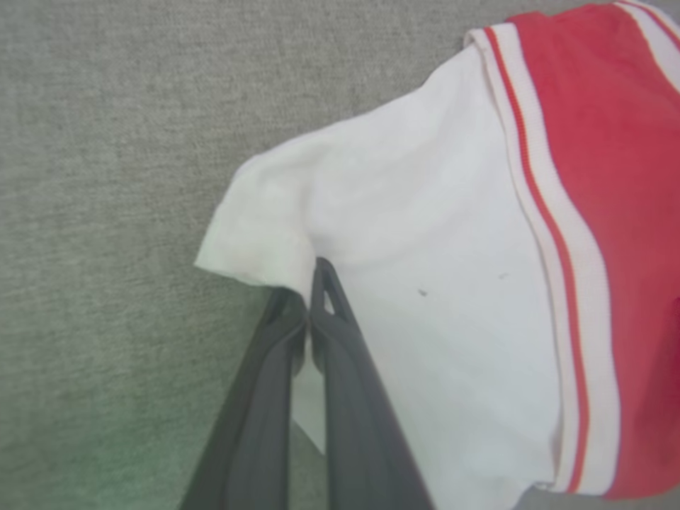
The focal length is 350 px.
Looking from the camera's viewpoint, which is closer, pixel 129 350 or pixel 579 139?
pixel 129 350

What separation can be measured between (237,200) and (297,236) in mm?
20

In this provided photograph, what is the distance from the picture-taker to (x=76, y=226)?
8.5 cm

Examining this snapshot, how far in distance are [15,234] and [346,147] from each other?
0.091 metres

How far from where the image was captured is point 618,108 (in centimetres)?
12.8

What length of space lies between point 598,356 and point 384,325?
0.253ft

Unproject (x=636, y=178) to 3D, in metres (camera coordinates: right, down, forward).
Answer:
(0.108, -0.028, 0.128)

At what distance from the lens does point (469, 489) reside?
108mm

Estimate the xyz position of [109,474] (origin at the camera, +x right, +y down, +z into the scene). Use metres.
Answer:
(-0.060, 0.057, 0.086)

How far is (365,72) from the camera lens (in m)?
0.112

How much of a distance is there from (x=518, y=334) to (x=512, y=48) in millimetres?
99

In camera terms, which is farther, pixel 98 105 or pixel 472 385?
pixel 472 385

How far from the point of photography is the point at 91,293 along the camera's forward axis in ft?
0.281

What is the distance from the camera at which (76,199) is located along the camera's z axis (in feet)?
0.282

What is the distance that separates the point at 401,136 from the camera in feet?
0.358

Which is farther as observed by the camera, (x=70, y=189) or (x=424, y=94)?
(x=424, y=94)

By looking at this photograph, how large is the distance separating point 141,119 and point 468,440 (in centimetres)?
13.5

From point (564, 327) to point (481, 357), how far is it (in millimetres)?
33

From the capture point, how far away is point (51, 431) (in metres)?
0.082

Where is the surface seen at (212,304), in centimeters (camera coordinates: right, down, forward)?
(-3.5, 1.4, 9.3)

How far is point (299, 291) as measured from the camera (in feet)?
0.273
